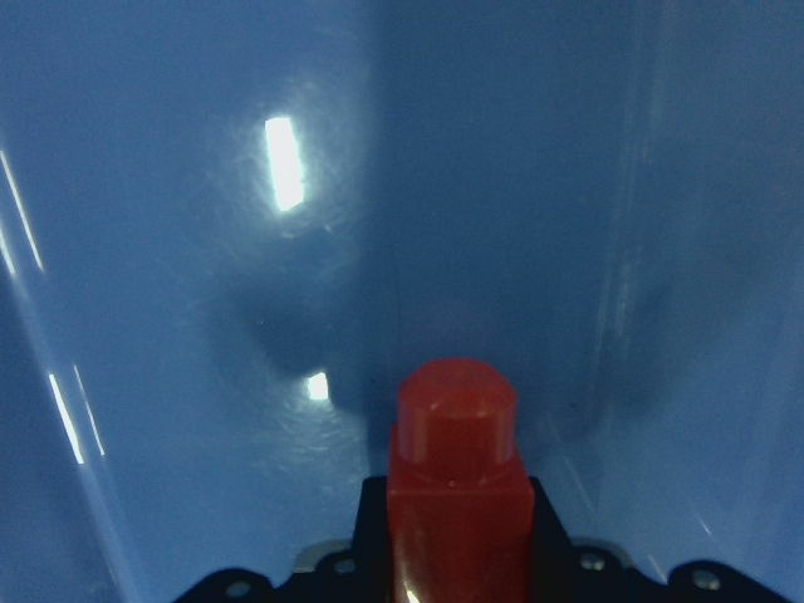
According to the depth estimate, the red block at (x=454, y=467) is 12 cm from the camera.
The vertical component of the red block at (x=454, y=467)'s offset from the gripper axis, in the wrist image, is 3 cm up.
